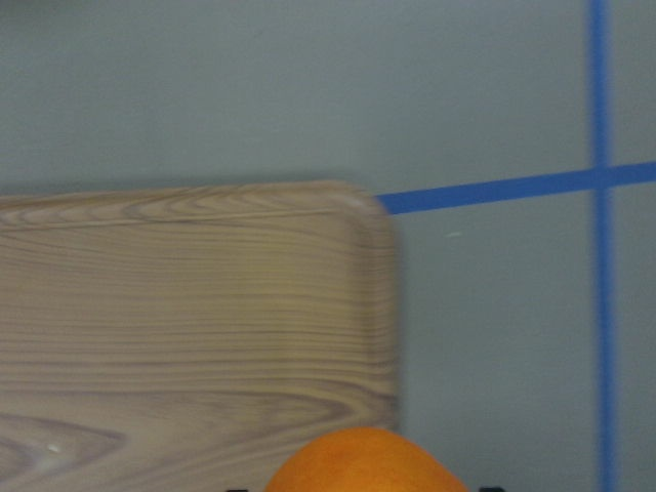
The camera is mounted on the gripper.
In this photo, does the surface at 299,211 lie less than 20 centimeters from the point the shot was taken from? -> no
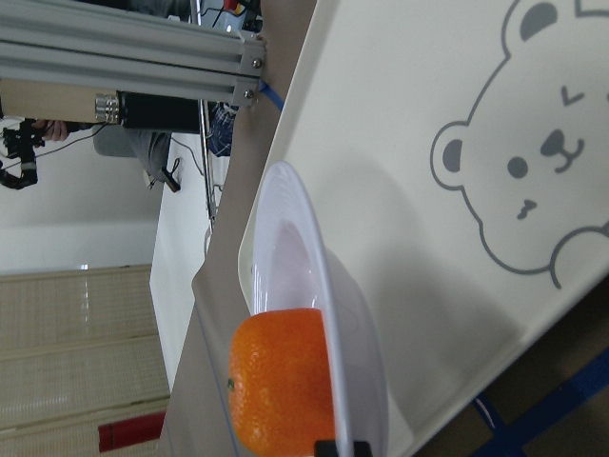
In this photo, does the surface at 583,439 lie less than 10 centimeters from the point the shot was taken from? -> no
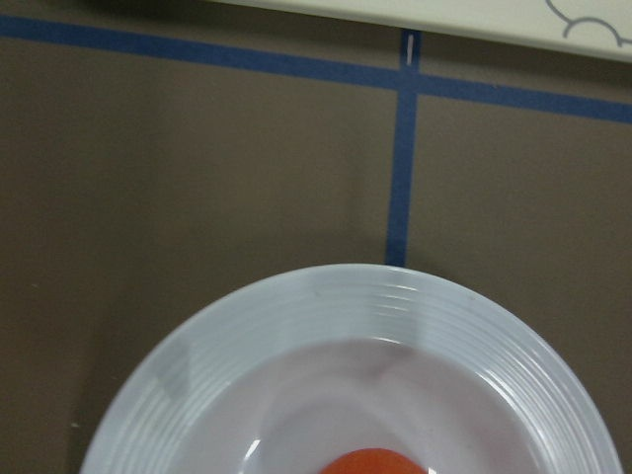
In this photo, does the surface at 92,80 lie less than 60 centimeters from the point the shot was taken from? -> yes
